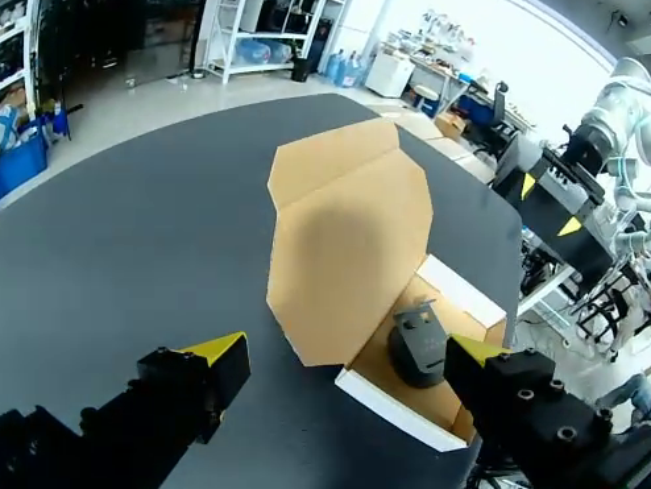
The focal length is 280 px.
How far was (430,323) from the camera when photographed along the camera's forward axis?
28.8cm

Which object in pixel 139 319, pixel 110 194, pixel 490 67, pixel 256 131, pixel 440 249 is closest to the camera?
pixel 139 319

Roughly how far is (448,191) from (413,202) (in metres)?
0.311

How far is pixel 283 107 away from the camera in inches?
23.74

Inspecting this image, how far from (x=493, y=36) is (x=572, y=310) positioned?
4.414 m

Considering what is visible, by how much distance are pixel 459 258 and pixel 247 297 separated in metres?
0.325

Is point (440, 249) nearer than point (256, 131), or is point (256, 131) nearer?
point (440, 249)

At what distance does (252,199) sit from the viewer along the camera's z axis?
0.370 m

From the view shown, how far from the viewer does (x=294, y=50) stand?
3018 millimetres

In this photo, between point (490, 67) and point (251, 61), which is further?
point (490, 67)

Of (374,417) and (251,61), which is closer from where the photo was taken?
(374,417)

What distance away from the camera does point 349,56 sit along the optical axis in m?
3.529

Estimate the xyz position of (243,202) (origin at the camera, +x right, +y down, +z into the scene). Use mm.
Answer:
(-112, -56, 362)

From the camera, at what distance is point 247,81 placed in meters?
2.735

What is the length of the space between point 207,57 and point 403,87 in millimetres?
2842

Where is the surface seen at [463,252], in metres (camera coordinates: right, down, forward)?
(0.229, 0.014, 0.425)

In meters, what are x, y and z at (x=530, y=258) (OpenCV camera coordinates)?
(1.547, 0.119, 1.696)

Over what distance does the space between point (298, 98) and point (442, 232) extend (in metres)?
0.512

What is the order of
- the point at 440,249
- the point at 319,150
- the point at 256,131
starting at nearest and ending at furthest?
1. the point at 319,150
2. the point at 440,249
3. the point at 256,131

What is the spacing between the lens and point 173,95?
6.976 feet

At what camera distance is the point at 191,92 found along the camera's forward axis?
2.241m

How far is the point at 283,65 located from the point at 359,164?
11.769 feet

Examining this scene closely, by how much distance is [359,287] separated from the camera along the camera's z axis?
22.7 cm
